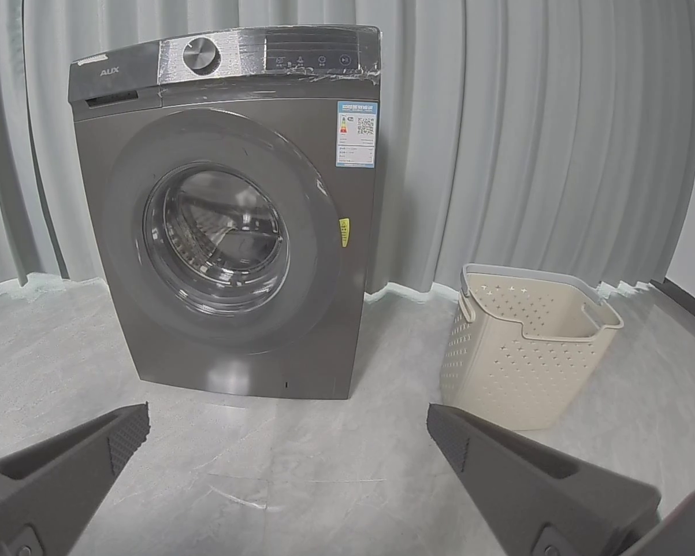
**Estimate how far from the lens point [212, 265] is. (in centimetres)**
The depth is 64.7 cm.

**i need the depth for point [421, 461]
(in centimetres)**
It's roughly 65.9 cm from the lens.

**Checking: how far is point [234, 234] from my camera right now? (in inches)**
Depth: 26.0 in.

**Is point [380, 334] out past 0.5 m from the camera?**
yes

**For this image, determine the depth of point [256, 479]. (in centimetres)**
56.8 cm or so.

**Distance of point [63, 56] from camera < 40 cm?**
no

